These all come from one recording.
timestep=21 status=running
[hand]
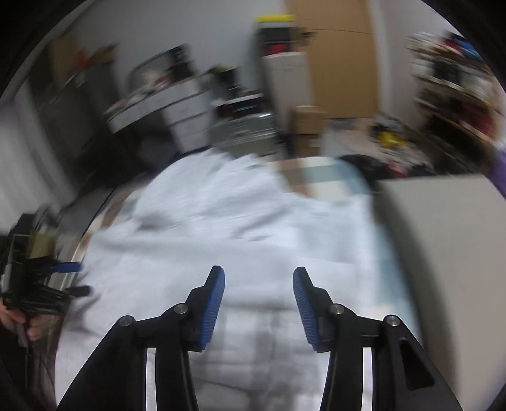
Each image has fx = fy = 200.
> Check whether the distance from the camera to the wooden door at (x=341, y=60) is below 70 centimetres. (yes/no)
No.
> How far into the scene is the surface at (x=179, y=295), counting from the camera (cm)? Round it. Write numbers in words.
Twenty-two centimetres.
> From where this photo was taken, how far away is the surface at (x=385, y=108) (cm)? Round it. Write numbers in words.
One hundred sixty-four centimetres.
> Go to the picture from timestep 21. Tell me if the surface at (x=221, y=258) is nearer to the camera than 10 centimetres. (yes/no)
No.
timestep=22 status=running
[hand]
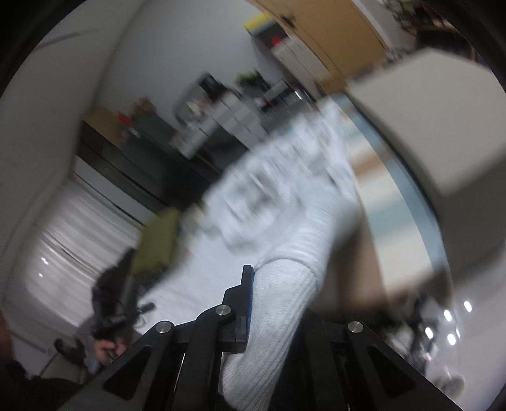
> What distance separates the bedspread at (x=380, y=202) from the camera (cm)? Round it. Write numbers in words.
Twenty-five centimetres.
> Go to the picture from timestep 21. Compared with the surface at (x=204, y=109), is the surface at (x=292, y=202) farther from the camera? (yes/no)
No.
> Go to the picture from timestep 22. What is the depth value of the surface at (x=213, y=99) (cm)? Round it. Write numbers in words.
One hundred seventy centimetres.
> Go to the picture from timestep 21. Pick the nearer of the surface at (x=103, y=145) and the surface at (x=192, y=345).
The surface at (x=192, y=345).
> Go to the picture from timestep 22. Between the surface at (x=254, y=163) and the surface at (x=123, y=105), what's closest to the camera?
The surface at (x=254, y=163).
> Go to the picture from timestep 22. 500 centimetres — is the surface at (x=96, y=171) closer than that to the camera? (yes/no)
Yes.
